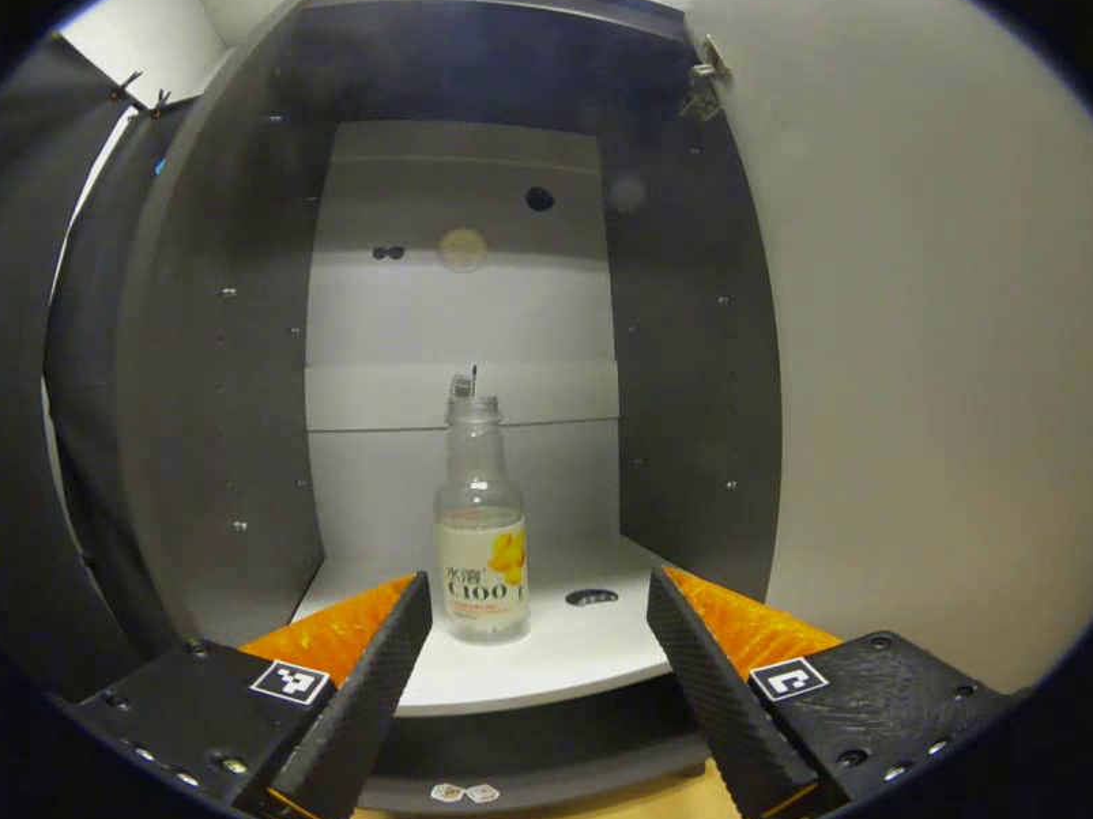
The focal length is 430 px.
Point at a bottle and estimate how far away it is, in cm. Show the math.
Pixel: (481, 532)
Edge pixels: (436, 508), (523, 504)
Size in the image = √((523 − 436)² + (508 − 504)²) = 87 px
Actual size ≈ 5.9 cm
Depth = focal length × actual size / size in the image = 430 × 5.9 / 87 = 29.2 cm
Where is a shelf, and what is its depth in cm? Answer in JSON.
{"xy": [553, 661], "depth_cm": 23.9}
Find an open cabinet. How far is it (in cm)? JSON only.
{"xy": [226, 342], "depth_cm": 22.0}
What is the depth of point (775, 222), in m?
0.24
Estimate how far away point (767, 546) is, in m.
0.25
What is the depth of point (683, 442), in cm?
36.3
